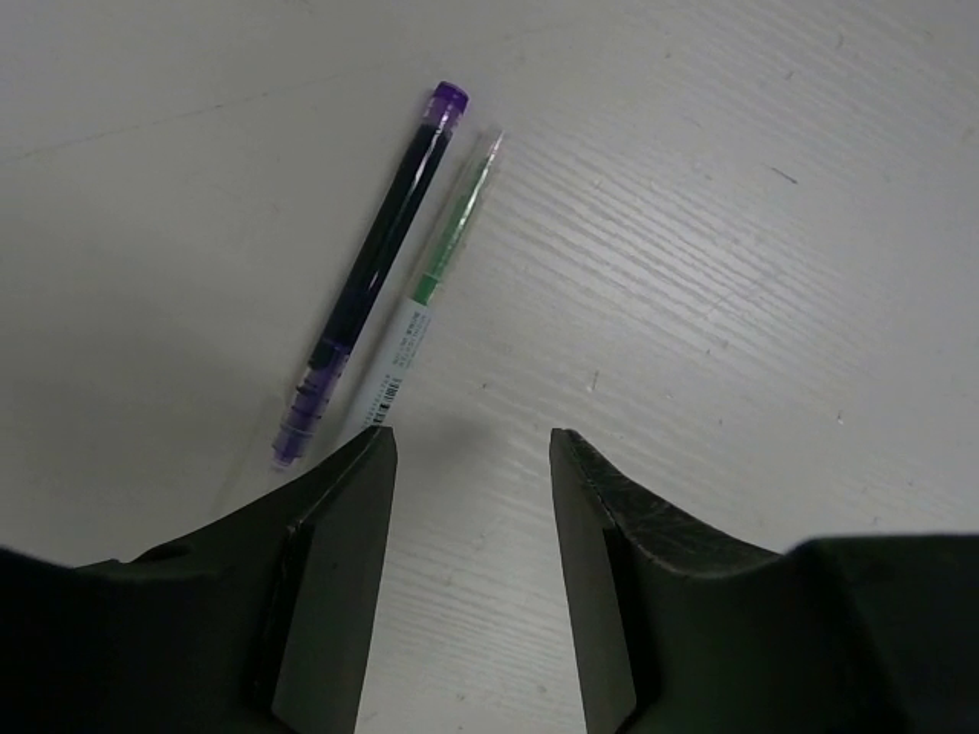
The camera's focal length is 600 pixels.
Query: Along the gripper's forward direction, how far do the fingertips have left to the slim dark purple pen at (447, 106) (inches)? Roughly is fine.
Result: 3 inches in the pointing direction.
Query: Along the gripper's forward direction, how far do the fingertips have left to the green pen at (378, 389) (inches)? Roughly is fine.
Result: 1 inch in the pointing direction.
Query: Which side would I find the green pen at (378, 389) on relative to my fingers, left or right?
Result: Left, no doubt.
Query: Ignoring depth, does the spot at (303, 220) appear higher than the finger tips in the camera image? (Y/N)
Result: Y.
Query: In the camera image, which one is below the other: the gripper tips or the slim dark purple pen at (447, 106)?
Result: The gripper tips appear below the slim dark purple pen at (447, 106) in the camera image.
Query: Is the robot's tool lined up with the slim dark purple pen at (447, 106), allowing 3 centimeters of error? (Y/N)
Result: N
